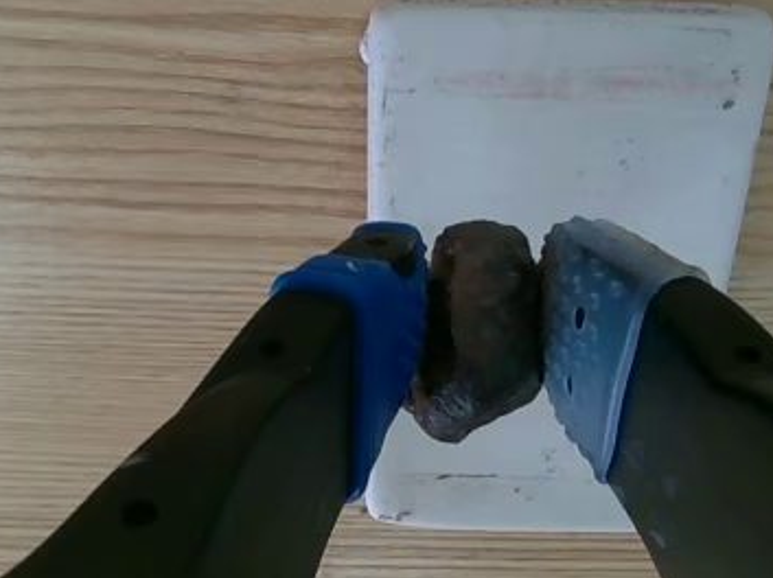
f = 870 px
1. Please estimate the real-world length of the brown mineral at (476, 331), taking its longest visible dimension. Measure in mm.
Around 34 mm, longest side.
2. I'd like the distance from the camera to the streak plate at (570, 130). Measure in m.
0.132 m.
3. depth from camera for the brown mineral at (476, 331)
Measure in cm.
Somewhere near 13.2 cm.
